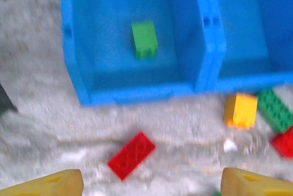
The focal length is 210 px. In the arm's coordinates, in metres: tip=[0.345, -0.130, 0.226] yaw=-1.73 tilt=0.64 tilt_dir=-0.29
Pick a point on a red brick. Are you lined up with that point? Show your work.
Red brick: at (131, 155)
Where the gripper would land if it went straight down: (137, 154)
Gap right in the image ≈ -0.008 m
Gap up in the image ≈ 0.000 m
Image right, in the arm's axes = (cos(yaw), sin(yaw)) = (cos(-1.73), sin(-1.73)) = (-0.159, -0.987)
Image up, in the arm's axes = (-sin(yaw), cos(yaw)) = (0.987, -0.159)
Move = gap right × image right + gap up × image up = -0.008 × (-0.159, -0.987) + 0.000 × (0.987, -0.159) = (0.001, 0.008) m
New position = tip + move = (0.345, -0.130) + (0.001, 0.008) = (0.346, -0.122) m
Length of the move = √(0.001² + 0.008²) = 0.008 m
Lined up (within 0.02 m)? 0.008 < 0.02, so yes
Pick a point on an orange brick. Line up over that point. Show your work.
Orange brick: at (240, 110)
Where the gripper would land if it went straight down: (137, 154)
Gap right in the image ≈ 0.142 m
Gap up in the image ≈ 0.059 m
Image right, in the arm's axes = (cos(yaw), sin(yaw)) = (cos(-1.73), sin(-1.73)) = (-0.159, -0.987)
Image up, in the arm's axes = (-sin(yaw), cos(yaw)) = (0.987, -0.159)
Move = gap right × image right + gap up × image up = 0.142 × (-0.159, -0.987) + 0.059 × (0.987, -0.159) = (0.036, -0.150) m
New position = tip + move = (0.345, -0.130) + (0.036, -0.150) = (0.381, -0.280) m
Length of the move = √(0.036² + (-0.150)²) = 0.154 m
Lined up before the move (within 0.02 m)? 0.154 ≥ 0.02, so no
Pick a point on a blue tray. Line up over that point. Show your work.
Blue tray: at (76, 68)
Where the gripper would land if it went straight down: (137, 154)
Gap right in the image ≈ -0.064 m
Gap up in the image ≈ 0.088 m
Image right, in the arm's axes = (cos(yaw), sin(yaw)) = (cos(-1.73), sin(-1.73)) = (-0.159, -0.987)
Image up, in the arm's axes = (-sin(yaw), cos(yaw)) = (0.987, -0.159)
Move = gap right × image right + gap up × image up = -0.064 × (-0.159, -0.987) + 0.088 × (0.987, -0.159) = (0.097, 0.049) m
New position = tip + move = (0.345, -0.130) + (0.097, 0.049) = (0.442, -0.081) m
Length of the move = √(0.097² + 0.049²) = 0.109 m
Lined up before the move (within 0.02 m)? 0.109 ≥ 0.02, so no
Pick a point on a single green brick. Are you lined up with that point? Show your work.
Single green brick: at (144, 39)
Where the gripper would land if it went straight down: (137, 154)
Gap right in the image ≈ 0.008 m
Gap up in the image ≈ 0.156 m
Image right, in the arm's axes = (cos(yaw), sin(yaw)) = (cos(-1.73), sin(-1.73)) = (-0.159, -0.987)
Image up, in the arm's axes = (-sin(yaw), cos(yaw)) = (0.987, -0.159)
Move = gap right × image right + gap up × image up = 0.008 × (-0.159, -0.987) + 0.156 × (0.987, -0.159) = (0.153, -0.033) m
New position = tip + move = (0.345, -0.130) + (0.153, -0.033) = (0.498, -0.163) m
Length of the move = √(0.153² + (-0.033)²) = 0.157 m
Lined up (within 0.02 m)? 0.157 ≥ 0.02, so no
